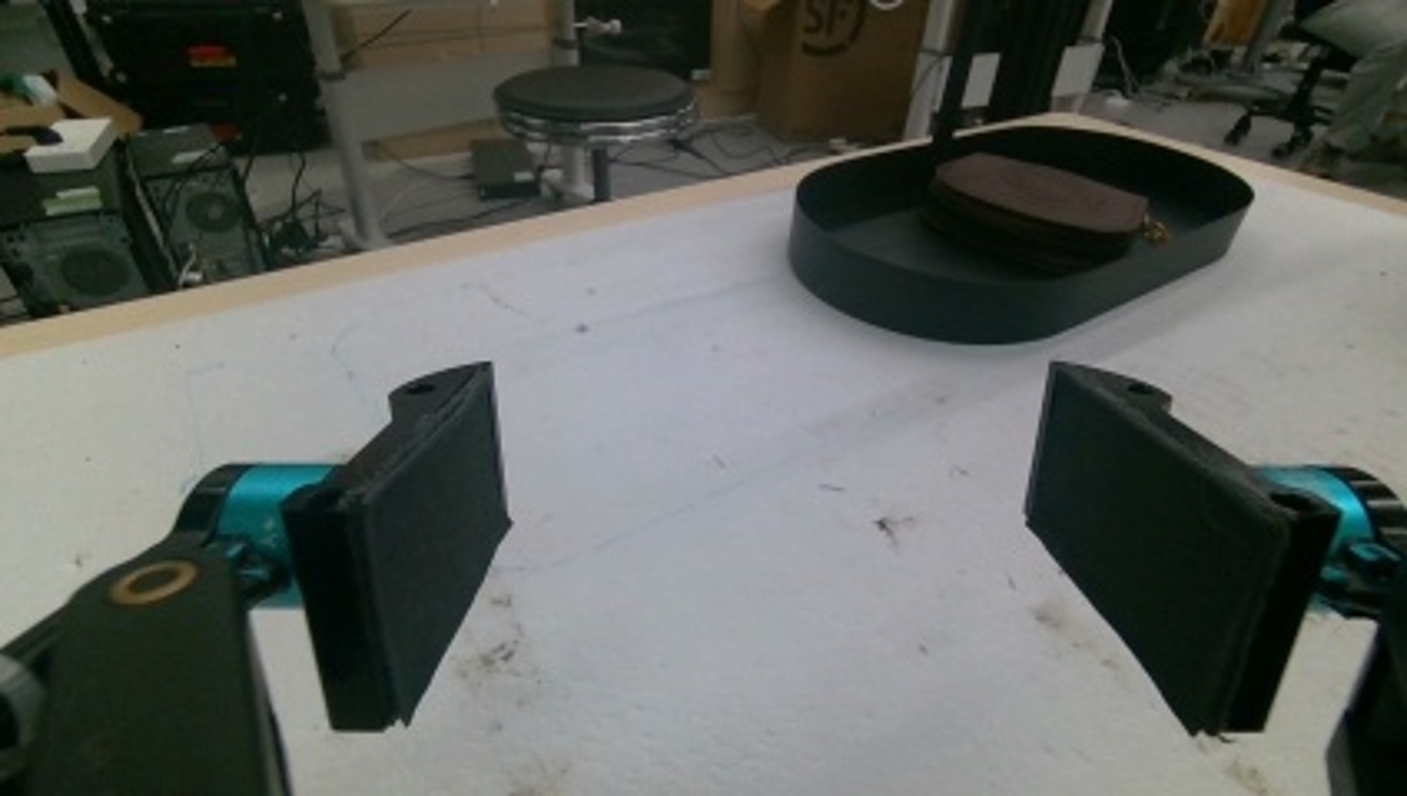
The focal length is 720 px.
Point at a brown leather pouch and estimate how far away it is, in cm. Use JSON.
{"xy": [1023, 210], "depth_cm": 36.2}
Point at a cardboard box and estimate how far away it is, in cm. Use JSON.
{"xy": [837, 44], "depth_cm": 244.1}
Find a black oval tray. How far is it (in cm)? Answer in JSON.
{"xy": [940, 290], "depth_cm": 30.2}
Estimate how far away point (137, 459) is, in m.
0.237
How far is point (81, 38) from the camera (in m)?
2.047
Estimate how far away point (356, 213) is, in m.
1.616
